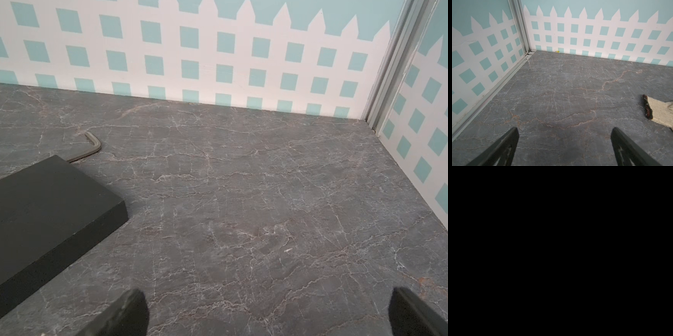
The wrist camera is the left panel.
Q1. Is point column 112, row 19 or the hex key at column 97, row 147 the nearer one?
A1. The hex key at column 97, row 147 is closer.

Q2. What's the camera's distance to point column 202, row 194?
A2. Roughly 11.5 inches.

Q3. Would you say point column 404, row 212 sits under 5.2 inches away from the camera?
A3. no

